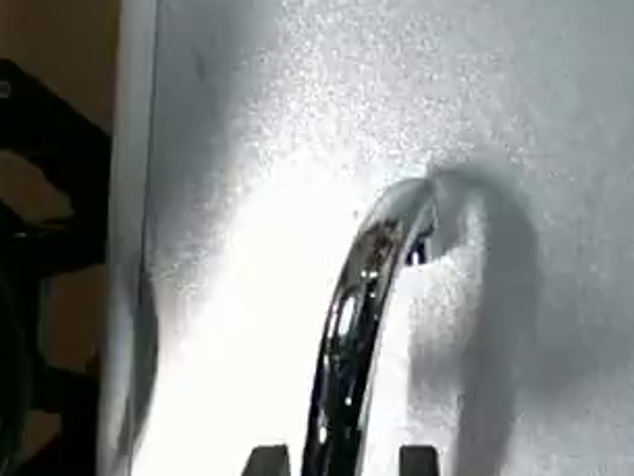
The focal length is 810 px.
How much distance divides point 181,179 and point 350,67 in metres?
0.05

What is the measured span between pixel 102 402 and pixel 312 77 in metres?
0.10

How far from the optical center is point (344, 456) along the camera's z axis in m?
0.14

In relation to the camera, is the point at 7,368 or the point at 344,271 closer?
the point at 344,271

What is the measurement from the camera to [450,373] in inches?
7.41

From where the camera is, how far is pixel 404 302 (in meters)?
0.19

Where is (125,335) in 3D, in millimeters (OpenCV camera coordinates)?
(-47, 24, 208)

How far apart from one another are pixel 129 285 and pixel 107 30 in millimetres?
199

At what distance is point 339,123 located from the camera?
0.19 m

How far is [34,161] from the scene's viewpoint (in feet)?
0.75

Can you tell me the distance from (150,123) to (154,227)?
0.03 meters

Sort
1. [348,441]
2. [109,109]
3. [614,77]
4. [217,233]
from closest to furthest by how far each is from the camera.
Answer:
1. [348,441]
2. [614,77]
3. [217,233]
4. [109,109]

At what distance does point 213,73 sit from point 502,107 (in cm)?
6.8

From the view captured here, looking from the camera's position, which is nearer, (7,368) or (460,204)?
(460,204)

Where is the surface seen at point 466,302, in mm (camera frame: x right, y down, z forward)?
(35, 15, 185)

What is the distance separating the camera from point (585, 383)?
180 millimetres

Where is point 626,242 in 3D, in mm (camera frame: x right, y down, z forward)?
(69, 1, 173)

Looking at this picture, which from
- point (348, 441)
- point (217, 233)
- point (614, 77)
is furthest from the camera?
point (217, 233)

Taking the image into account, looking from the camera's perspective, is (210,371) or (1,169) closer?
(210,371)

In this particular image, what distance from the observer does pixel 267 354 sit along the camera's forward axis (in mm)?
200

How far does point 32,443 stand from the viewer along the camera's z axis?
242 millimetres

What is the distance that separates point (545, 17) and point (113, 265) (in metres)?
0.12

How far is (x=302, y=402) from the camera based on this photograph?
199 mm
